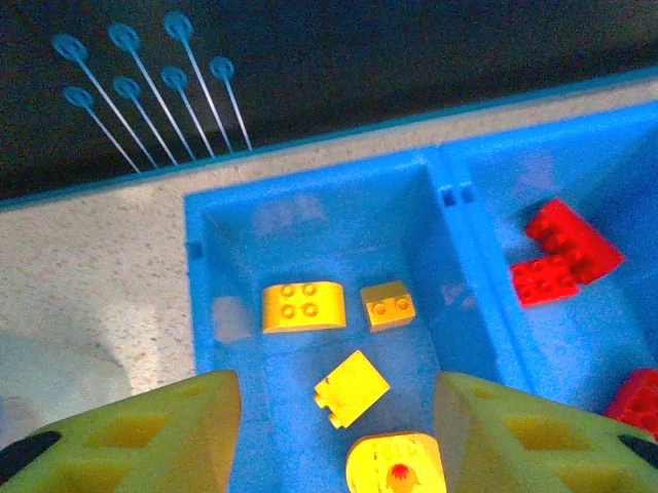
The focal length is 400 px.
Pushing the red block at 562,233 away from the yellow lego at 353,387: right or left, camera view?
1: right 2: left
1: right
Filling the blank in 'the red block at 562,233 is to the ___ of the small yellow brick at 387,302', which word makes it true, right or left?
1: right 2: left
1: right
